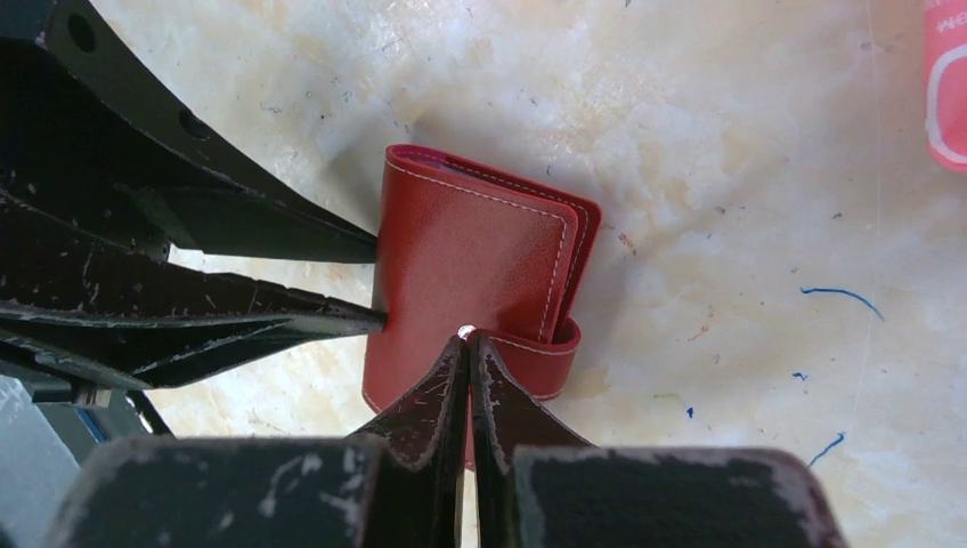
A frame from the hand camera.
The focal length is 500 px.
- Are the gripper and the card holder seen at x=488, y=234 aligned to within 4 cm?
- yes
